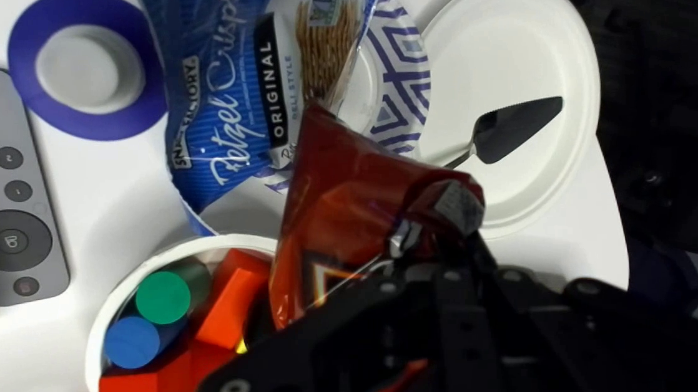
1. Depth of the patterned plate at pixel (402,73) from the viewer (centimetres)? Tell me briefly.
33.5 cm or so.
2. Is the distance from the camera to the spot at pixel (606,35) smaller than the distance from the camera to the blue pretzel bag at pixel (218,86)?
Nope
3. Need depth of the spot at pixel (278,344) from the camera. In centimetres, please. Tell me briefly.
Approximately 9.8 cm.
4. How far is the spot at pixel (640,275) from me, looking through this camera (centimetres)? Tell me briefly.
Roughly 138.7 cm from the viewpoint.
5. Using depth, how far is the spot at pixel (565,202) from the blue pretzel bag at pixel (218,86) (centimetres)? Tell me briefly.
Looks like 38.0 cm.
